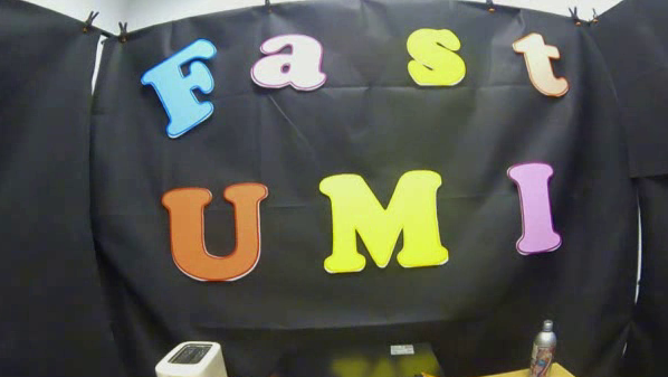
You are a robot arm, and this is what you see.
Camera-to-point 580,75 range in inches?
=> 38.1 inches
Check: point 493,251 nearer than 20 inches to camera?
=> no
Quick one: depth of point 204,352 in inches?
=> 27.7 inches
